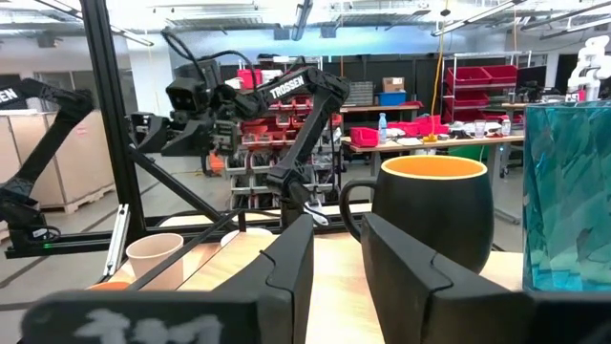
Sideways distance, fingertips to the dark mug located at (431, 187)? A rough figure will do.
0.08 m right

What is the depth value of the dark mug? A rough figure will do.
0.23 m

